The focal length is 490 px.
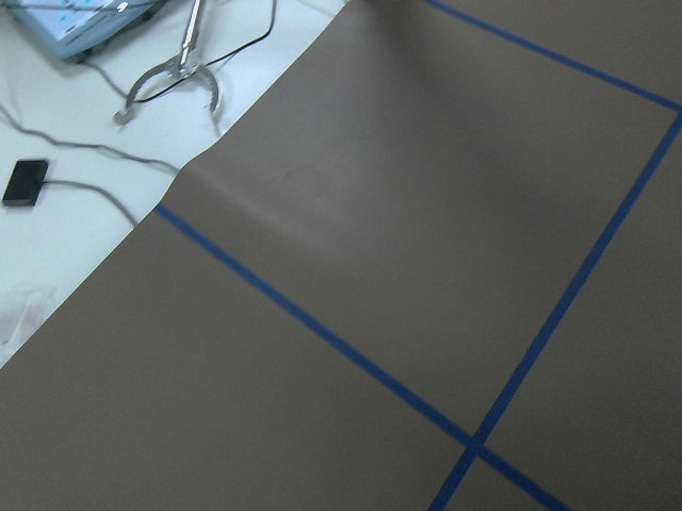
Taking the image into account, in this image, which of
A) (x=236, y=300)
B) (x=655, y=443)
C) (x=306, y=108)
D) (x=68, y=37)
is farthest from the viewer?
(x=68, y=37)

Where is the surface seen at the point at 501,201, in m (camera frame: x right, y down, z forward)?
(0.161, -0.056, 0.498)

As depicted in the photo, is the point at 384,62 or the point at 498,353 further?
the point at 384,62

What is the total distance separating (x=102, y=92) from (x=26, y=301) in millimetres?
320

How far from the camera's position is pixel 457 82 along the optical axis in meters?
0.567

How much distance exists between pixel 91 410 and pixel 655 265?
53.4cm

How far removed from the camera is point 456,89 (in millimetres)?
562

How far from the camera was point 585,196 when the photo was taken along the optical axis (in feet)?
1.614

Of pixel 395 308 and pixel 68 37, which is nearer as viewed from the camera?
pixel 395 308

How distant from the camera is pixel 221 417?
0.435 metres

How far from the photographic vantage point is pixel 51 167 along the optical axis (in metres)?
0.653

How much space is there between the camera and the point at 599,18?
1.927ft

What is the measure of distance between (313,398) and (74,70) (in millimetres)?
610

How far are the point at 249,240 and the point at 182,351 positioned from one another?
0.418ft

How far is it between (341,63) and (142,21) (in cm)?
35.2

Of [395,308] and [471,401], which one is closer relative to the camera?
[471,401]

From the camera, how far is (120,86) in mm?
699

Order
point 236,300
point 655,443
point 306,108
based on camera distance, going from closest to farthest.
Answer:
point 655,443, point 236,300, point 306,108

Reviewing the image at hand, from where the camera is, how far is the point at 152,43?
0.724 metres

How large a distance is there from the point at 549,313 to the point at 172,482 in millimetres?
360

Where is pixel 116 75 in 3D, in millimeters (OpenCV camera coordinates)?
(-322, -263, 709)

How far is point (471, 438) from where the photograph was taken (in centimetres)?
41.0

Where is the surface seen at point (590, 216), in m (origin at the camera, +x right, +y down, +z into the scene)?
(0.244, -0.040, 0.482)
